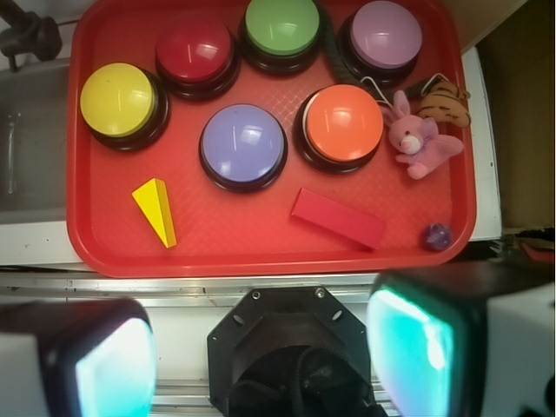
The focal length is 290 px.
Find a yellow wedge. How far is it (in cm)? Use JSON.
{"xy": [157, 211], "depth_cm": 24.7}
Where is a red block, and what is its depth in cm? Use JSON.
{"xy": [339, 218], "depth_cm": 26.1}
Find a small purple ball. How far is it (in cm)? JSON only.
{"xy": [436, 235], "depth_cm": 25.9}
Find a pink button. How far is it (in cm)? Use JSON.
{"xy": [387, 33], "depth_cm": 25.5}
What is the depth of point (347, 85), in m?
0.248
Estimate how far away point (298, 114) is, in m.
0.261
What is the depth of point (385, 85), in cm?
27.5
